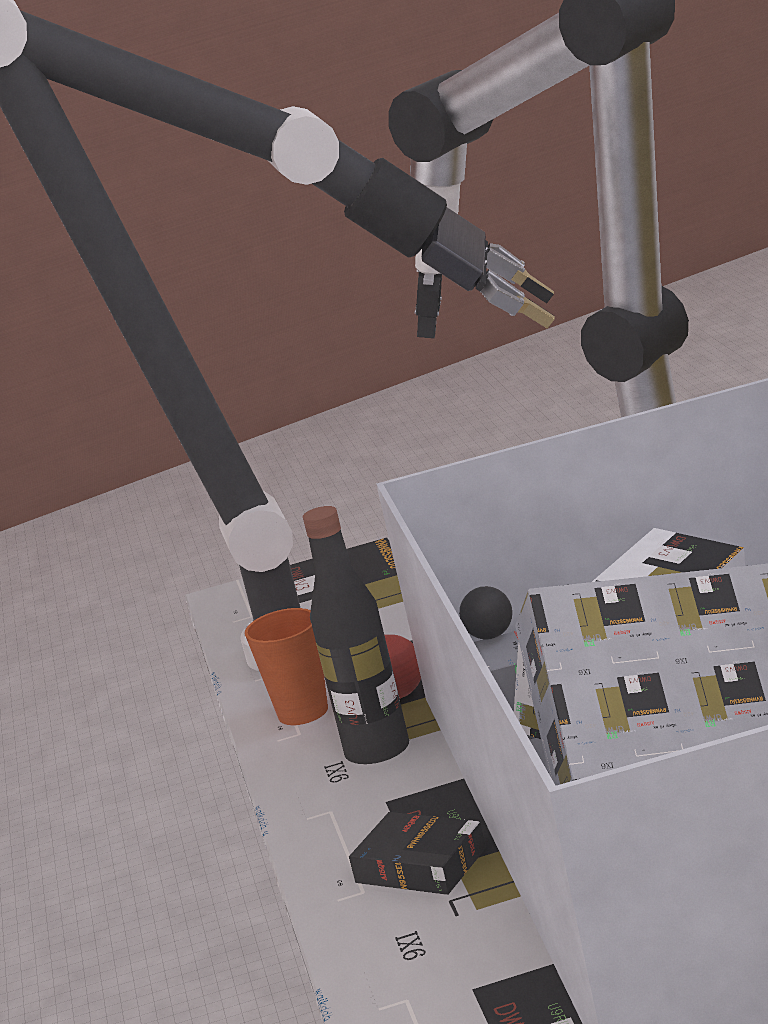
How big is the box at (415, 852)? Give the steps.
True size ≈ 9.5 cm
Edges: (358, 846), (476, 859)
Size in pixels = √((476 − 358)² + (859 − 846)²) = 119 px
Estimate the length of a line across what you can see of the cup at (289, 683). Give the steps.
True size ≈ 10.9 cm
Edges: (275, 611), (298, 724)
Size in pixels = √((298 − 275)² + (724 − 611)²) = 115 px
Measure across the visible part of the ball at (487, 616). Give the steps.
True size ≈ 4.5 cm
Edges: (474, 589), (497, 635)
Size in pixels = √((497 − 474)² + (635 − 589)²) = 51 px
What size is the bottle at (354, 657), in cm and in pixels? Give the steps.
True size ≈ 23.7 cm
Edges: (317, 507), (381, 761)
Size in pixels = √((381 − 317)² + (761 − 507)²) = 262 px
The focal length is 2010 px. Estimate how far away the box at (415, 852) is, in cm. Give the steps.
Depth = focal length × true size / size in pixels = 2010 × 9.5 / 119 = 160.5 cm
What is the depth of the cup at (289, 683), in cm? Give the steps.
Depth = focal length × true size / size in pixels = 2010 × 10.9 / 115 = 190.5 cm
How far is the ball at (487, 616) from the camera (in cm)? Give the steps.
Depth = focal length × true size / size in pixels = 2010 × 4.5 / 51 = 177.4 cm
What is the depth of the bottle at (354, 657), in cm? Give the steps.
Depth = focal length × true size / size in pixels = 2010 × 23.7 / 262 = 181.8 cm
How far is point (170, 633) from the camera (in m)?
4.120
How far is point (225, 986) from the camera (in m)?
2.907
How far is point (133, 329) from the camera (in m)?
1.863
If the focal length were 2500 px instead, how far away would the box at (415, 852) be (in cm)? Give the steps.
Depth = focal length × true size / size in pixels = 2500 × 9.5 / 119 = 199.6 cm
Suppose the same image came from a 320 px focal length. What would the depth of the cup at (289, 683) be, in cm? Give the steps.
Depth = focal length × true size / size in pixels = 320 × 10.9 / 115 = 30.3 cm
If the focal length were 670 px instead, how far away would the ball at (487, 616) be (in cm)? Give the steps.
Depth = focal length × true size / size in pixels = 670 × 4.5 / 51 = 59.1 cm
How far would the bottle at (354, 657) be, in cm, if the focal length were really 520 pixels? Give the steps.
Depth = focal length × true size / size in pixels = 520 × 23.7 / 262 = 47.0 cm
